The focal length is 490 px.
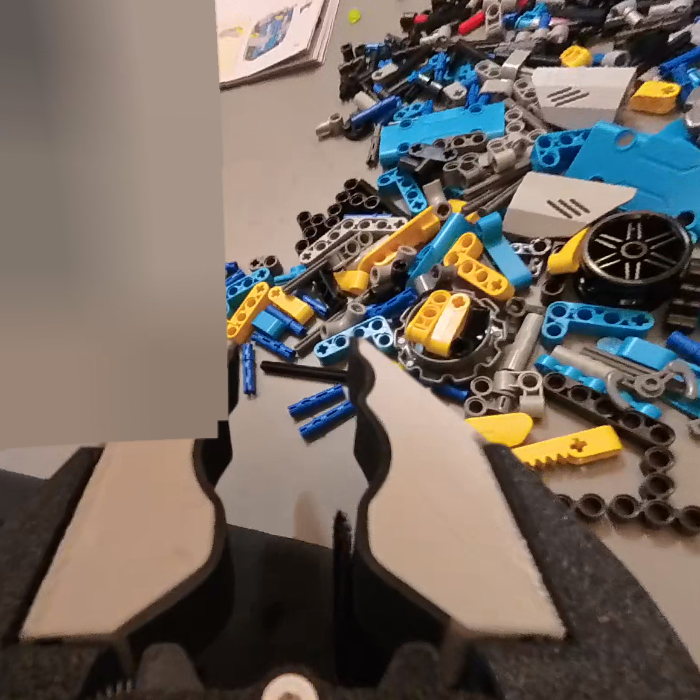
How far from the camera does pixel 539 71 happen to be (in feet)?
0.762

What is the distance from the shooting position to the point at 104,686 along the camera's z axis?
2.13 inches

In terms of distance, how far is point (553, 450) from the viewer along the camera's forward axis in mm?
160

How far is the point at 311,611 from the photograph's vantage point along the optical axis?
141 mm

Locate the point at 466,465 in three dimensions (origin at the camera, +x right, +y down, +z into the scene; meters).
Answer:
(0.021, 0.022, 0.090)

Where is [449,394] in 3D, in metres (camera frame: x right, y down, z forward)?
(0.035, 0.018, 0.182)

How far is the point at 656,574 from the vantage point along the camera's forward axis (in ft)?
0.470

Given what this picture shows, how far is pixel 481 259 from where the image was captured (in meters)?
0.208

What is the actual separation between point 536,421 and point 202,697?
5.88 inches

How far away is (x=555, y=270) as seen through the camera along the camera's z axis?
0.189 meters

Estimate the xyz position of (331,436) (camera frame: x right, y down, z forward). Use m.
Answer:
(-0.008, 0.035, 0.188)

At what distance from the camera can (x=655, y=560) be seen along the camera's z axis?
0.476 feet

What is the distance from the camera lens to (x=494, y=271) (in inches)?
7.62

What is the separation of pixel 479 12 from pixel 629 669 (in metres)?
0.315
